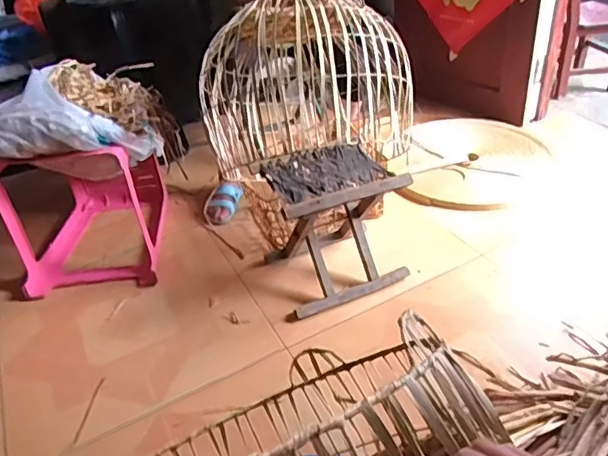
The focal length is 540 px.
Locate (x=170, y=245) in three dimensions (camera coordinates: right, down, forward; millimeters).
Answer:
(-378, 49, 1540)

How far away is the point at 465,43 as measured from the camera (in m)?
2.00

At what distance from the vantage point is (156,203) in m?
1.72

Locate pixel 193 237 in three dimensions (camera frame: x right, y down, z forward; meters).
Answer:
(-0.318, 0.029, 1.570)

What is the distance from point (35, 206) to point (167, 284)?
0.69 metres

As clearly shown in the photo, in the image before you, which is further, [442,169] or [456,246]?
[442,169]

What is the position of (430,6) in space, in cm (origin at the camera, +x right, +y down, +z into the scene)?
(48.0, -84.0, 201.2)

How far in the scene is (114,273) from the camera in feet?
4.88

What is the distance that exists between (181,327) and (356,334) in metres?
0.43

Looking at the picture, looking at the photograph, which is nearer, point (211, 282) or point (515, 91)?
point (211, 282)

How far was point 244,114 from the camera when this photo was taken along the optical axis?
1404mm

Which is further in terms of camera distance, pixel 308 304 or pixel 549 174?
pixel 549 174

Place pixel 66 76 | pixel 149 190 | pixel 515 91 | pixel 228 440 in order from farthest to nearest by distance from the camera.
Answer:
pixel 515 91, pixel 149 190, pixel 66 76, pixel 228 440

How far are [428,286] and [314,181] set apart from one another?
15.73 inches

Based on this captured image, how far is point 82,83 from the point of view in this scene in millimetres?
1484

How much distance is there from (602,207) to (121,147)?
1.48 metres

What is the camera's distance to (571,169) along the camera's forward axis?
1763mm

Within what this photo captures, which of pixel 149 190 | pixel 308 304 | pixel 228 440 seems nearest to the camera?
pixel 228 440

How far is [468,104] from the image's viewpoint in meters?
2.15

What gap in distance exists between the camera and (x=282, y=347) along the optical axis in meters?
1.23

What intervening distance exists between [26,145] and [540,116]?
169.8 cm

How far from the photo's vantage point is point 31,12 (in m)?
2.06

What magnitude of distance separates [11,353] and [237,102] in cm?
80.6
